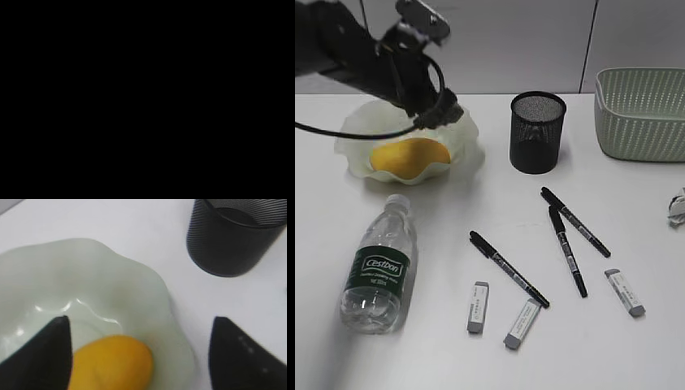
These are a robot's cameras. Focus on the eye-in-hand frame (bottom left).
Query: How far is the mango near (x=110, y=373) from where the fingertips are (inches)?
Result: 4.6 inches.
